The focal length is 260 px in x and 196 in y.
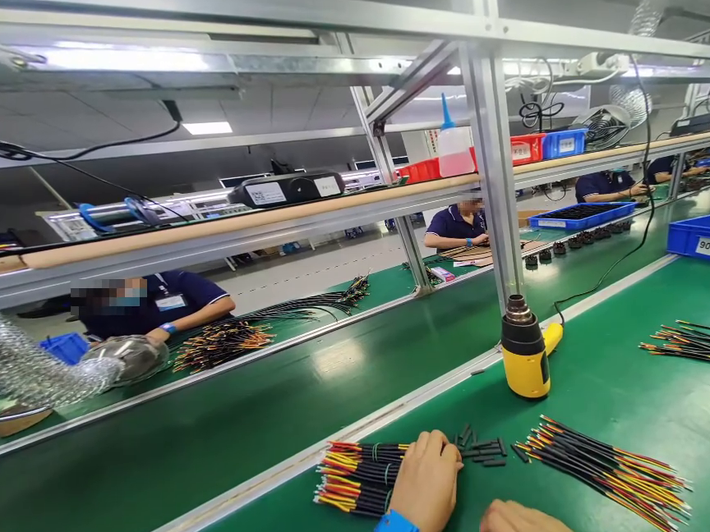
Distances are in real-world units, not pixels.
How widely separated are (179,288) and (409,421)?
126.0cm

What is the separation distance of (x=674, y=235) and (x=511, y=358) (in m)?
0.981

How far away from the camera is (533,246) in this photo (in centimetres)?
111.7

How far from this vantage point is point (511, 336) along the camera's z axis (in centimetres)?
37.4

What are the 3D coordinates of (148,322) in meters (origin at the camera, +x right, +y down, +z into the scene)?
(-0.941, 0.356, 1.539)

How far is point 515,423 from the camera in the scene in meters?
0.386

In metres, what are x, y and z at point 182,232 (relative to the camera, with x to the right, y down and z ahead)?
(-0.178, -0.048, 0.336)

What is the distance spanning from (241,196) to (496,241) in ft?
1.335

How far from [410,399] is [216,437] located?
0.663 m

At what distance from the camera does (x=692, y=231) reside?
632 mm

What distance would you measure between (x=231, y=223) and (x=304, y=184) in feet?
0.353

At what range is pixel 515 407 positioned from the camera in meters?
0.412

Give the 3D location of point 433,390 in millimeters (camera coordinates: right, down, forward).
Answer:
(161, 339, 520)

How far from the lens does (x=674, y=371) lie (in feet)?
1.151

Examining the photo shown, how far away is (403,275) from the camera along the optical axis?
135.2 centimetres

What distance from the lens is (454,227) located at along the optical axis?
134.1cm

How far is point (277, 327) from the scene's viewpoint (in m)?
1.035
